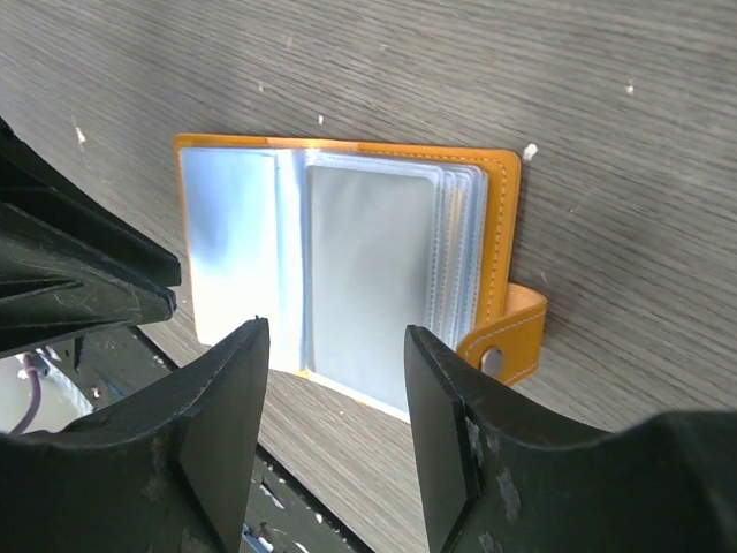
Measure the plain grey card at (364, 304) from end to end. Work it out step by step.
Physical span ≈ 8.5 cm
Opposite edges: (360, 392), (371, 172)
Span in pixels = √((371 − 360)² + (392 − 172)²) = 220 px
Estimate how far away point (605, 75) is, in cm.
12.9
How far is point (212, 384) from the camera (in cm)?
9.6
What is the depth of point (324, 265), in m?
0.192
